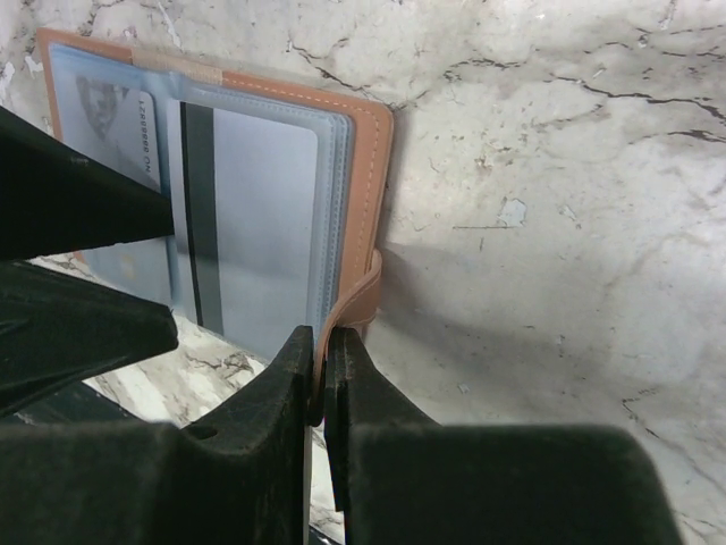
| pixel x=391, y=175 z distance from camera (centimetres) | 14.4 |
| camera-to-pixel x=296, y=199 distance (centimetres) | 14.6 |
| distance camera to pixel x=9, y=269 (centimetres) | 11.1 |
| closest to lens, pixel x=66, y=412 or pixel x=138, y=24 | pixel x=138, y=24 |
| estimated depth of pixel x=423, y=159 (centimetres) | 13.8 |
